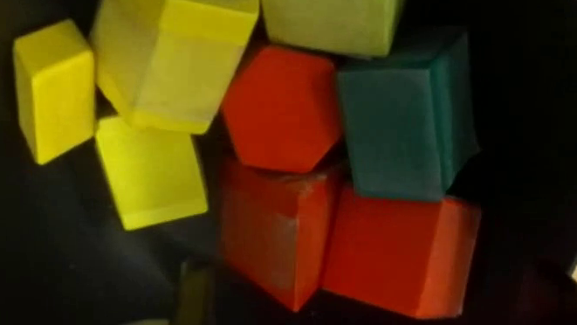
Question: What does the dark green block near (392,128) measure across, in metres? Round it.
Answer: 0.04 metres

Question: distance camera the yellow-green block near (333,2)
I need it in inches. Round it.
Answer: 6 inches

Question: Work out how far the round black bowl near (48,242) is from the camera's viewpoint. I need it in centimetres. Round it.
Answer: 20 centimetres

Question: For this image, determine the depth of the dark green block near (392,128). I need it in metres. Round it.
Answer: 0.17 metres

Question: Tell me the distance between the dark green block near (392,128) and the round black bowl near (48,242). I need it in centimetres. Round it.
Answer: 11 centimetres

